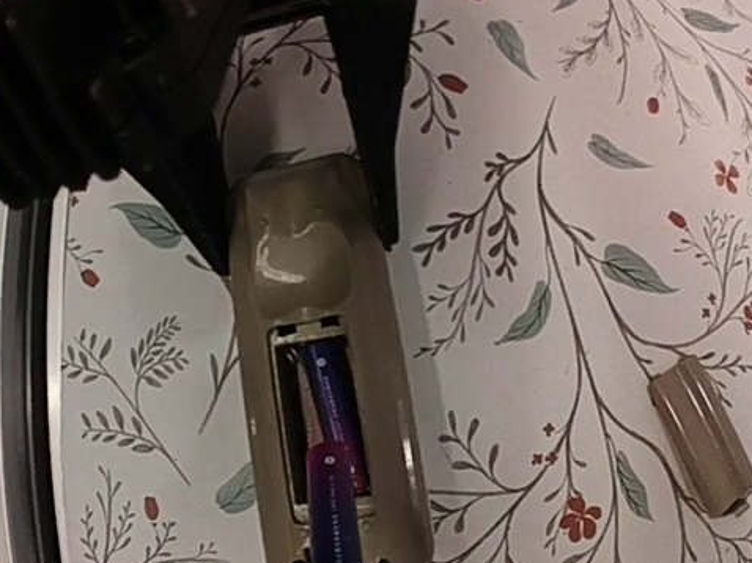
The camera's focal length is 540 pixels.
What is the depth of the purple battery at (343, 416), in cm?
14.8
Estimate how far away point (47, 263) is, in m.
0.198
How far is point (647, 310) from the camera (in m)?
0.168
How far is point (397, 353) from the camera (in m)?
0.152
